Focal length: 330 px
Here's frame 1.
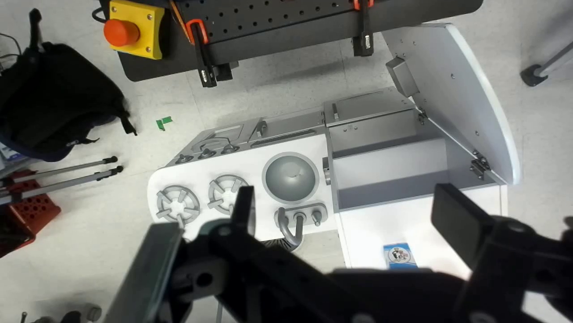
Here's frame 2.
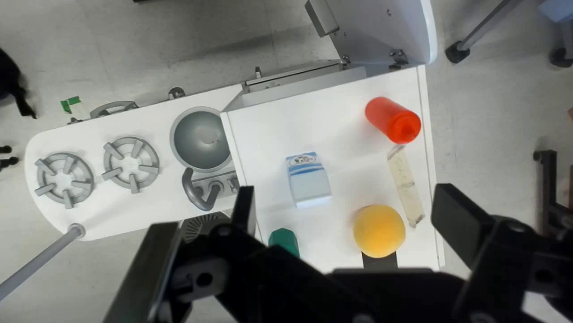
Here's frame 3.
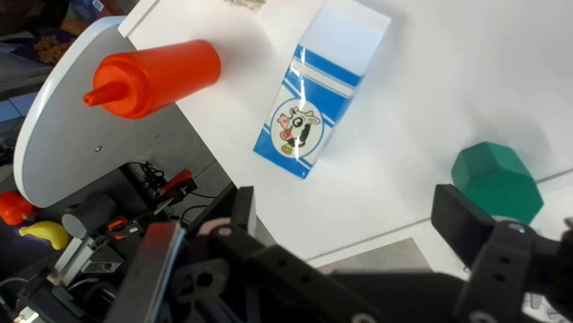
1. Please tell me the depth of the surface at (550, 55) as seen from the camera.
roughly 0.6 feet
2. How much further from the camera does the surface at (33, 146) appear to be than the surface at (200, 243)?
roughly 0.6 feet
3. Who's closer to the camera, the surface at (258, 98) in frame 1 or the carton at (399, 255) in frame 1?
the carton at (399, 255) in frame 1
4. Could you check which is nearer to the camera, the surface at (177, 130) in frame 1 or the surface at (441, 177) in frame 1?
the surface at (441, 177) in frame 1
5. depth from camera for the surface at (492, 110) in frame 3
roughly 0.7 feet
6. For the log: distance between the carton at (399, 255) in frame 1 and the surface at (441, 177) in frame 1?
roughly 0.6 feet
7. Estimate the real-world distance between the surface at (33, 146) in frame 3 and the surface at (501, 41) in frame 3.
roughly 1.2 feet
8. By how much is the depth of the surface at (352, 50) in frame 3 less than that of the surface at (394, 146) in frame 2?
0.8 feet
